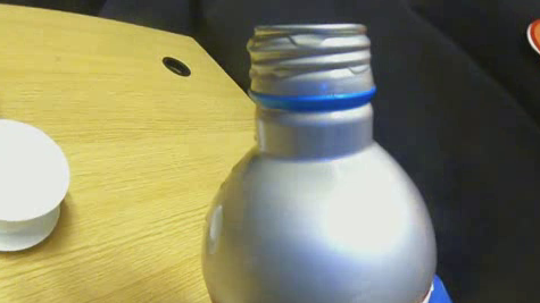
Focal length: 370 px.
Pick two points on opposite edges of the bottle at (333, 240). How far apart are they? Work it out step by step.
Actual span ≈ 5.6 cm
Edges: (205, 240), (434, 240)
Span in pixels = 434 − 205 = 229 px
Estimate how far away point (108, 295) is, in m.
0.22
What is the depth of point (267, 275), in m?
0.07
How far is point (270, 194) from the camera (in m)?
0.08
